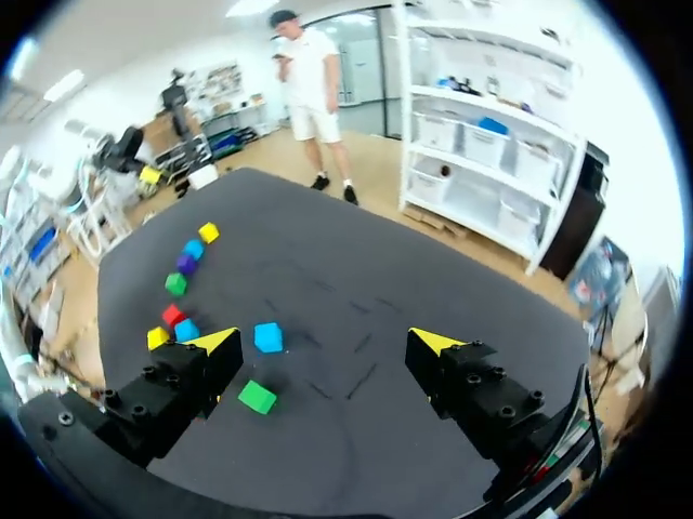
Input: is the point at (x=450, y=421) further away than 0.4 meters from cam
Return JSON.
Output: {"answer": false}
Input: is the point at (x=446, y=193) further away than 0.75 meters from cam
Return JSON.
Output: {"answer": true}
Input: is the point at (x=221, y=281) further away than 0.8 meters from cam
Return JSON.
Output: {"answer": false}
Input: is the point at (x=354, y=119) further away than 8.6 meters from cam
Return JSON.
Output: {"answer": false}
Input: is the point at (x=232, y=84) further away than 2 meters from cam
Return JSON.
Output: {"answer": true}
